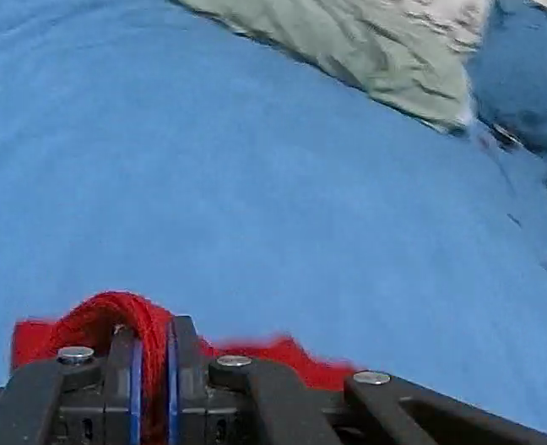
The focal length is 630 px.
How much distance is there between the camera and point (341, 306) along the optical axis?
22.97 inches

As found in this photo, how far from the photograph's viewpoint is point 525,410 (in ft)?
1.937

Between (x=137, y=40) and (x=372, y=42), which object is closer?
(x=137, y=40)

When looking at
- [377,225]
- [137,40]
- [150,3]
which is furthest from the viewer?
[150,3]

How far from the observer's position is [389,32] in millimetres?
1217

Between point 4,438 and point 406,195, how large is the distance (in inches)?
33.16

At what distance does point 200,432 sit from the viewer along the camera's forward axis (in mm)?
103

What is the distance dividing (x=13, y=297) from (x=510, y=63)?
1.345 meters

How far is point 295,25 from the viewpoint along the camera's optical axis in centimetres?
114.6

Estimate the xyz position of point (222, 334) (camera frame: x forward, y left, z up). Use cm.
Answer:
(47.8, 3.8, -8.7)

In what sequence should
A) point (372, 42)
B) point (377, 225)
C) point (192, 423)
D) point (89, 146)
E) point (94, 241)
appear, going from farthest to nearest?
point (372, 42) → point (377, 225) → point (89, 146) → point (94, 241) → point (192, 423)

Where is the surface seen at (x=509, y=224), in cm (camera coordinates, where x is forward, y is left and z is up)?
(100.9, -40.1, -0.6)

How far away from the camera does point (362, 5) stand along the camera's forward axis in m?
1.285

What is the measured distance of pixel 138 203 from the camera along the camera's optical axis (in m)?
0.560

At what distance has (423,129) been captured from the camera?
1.185 m

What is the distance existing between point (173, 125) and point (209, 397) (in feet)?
2.071

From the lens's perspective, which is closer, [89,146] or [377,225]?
[89,146]

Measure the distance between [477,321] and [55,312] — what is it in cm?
47.8

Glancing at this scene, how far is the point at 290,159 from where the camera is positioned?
79.6 cm

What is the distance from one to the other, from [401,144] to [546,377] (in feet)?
1.661

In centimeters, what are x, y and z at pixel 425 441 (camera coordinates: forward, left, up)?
(8.2, -2.2, -3.0)

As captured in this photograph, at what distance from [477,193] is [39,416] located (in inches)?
41.12

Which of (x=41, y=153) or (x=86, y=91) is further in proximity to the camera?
(x=86, y=91)
